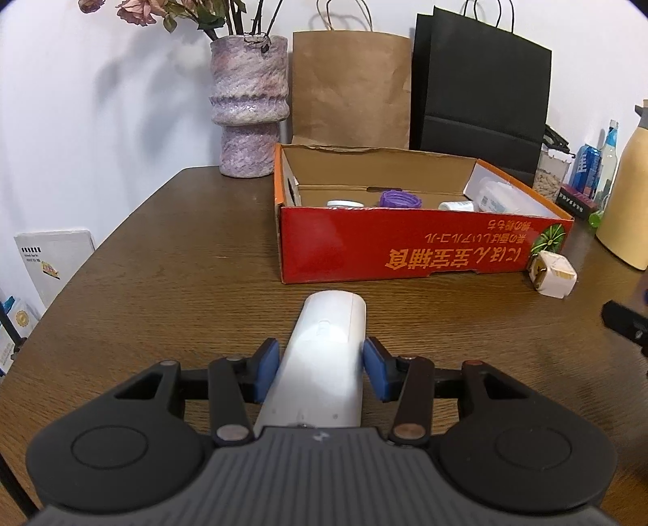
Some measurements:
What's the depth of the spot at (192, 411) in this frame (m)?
0.150 m
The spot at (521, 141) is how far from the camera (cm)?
42.9 cm
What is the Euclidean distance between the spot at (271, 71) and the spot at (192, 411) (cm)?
45.0 cm
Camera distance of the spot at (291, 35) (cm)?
43.0 cm
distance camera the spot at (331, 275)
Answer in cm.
25.4 cm
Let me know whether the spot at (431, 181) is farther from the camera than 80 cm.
no
